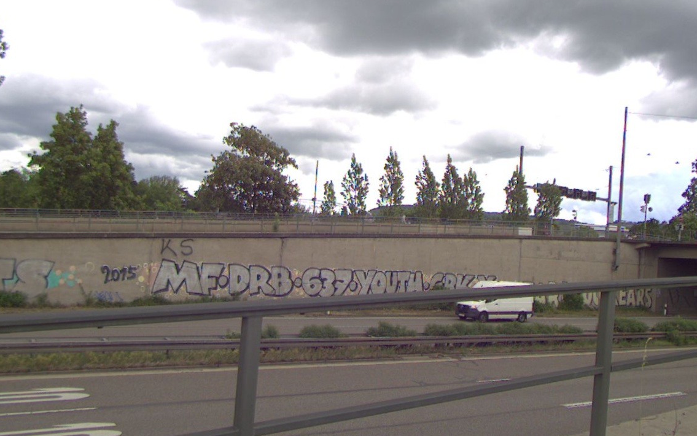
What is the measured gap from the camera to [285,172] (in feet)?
160

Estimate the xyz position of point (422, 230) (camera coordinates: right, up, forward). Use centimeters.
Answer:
(527, -87, 4378)

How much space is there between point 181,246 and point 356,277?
12343 mm

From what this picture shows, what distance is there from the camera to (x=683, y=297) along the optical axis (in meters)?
64.5

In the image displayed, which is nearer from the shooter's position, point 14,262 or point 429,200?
point 14,262

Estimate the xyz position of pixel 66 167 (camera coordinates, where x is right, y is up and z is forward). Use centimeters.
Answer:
(-1881, 323, 3966)

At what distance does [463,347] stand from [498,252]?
2455cm

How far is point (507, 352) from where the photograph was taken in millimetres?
25311

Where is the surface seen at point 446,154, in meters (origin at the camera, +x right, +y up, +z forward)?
(11.14, 7.00, 70.11)

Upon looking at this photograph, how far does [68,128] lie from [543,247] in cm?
3810

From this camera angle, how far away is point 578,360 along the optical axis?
24832 millimetres

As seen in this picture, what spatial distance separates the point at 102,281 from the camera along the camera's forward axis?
31561 millimetres

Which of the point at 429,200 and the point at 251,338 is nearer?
the point at 251,338

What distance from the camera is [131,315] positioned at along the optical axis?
28347mm

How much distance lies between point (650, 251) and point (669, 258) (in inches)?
129

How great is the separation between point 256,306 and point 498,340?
47.1 ft

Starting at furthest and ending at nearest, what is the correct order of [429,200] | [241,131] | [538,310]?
1. [429,200]
2. [241,131]
3. [538,310]

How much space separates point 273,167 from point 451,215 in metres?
26.9

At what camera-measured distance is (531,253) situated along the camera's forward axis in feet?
167

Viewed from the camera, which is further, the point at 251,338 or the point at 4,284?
the point at 4,284

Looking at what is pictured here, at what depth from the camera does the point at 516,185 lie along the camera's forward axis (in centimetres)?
6626

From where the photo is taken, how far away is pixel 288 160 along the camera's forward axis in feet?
160

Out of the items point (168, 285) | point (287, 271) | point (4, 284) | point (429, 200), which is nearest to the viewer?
point (4, 284)
